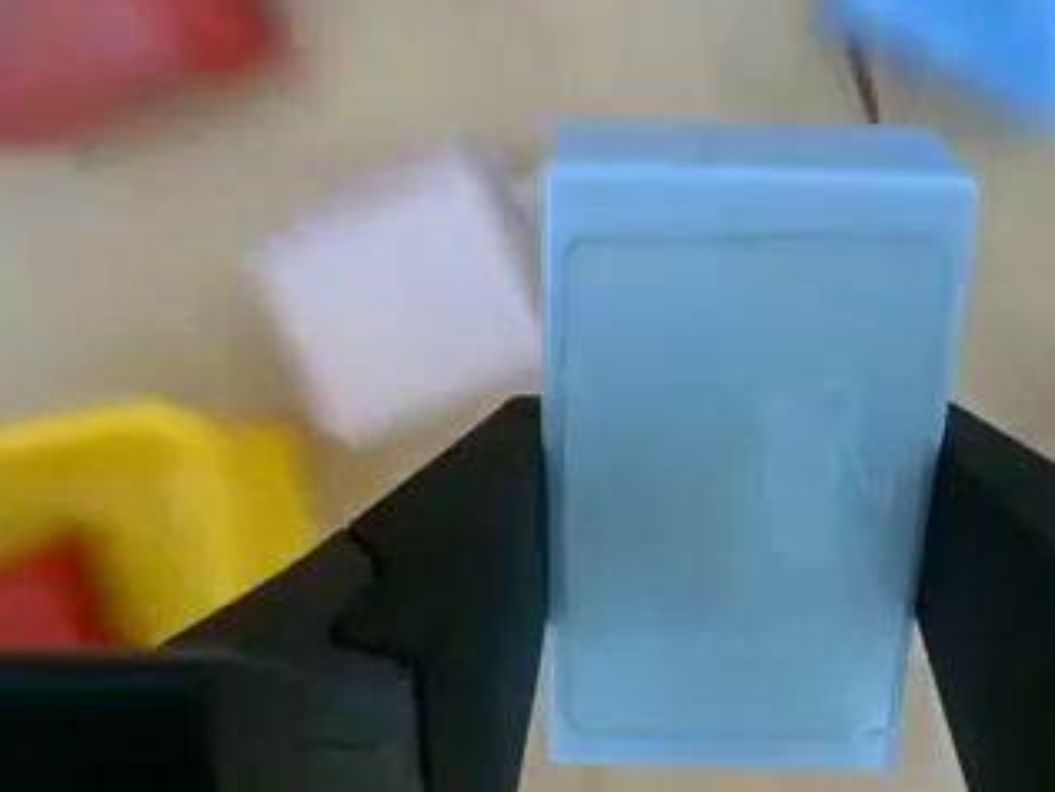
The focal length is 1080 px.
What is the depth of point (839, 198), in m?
0.083
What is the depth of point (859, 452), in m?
0.089
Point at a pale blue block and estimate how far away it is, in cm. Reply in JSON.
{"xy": [756, 245], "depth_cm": 8.4}
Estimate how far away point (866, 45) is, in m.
0.205
